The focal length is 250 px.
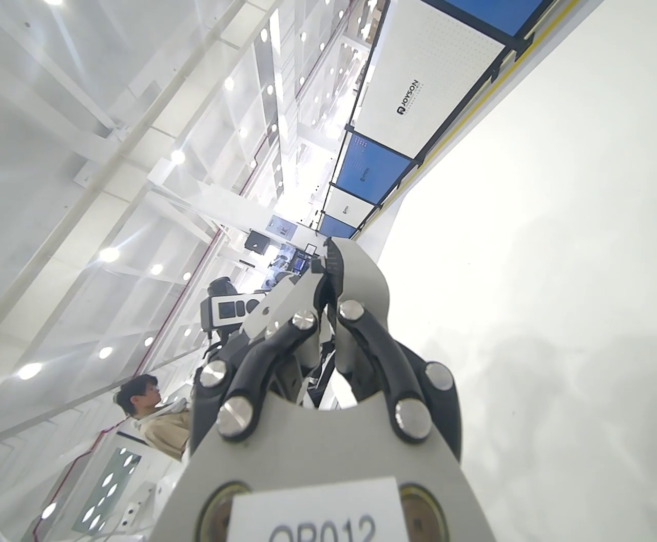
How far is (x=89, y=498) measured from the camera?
4.76 meters

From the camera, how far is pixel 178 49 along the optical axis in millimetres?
5068

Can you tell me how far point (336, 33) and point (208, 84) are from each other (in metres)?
4.64

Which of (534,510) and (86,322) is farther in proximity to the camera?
(86,322)

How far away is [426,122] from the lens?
2.41 m

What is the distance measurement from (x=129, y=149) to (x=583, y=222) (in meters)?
6.67

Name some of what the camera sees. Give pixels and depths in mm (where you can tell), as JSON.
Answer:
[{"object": "worktop", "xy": [538, 255], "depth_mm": 200}, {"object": "zip tie", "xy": [316, 267]}]

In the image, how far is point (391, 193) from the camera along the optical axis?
3.63 m

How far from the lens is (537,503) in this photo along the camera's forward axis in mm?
130

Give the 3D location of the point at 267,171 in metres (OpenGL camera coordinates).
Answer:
(-2.145, 2.895, -7.567)

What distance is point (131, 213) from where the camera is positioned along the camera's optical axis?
14.993 feet

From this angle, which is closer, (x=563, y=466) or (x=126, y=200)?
(x=563, y=466)

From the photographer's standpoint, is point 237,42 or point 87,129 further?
point 237,42

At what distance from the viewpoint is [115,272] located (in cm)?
536.2

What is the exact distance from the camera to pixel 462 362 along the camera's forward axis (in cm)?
22.6

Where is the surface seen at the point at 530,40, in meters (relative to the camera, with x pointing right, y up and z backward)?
(1.347, 1.502, -1.574)

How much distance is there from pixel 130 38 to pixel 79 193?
3126 millimetres

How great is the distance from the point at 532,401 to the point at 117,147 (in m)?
6.56
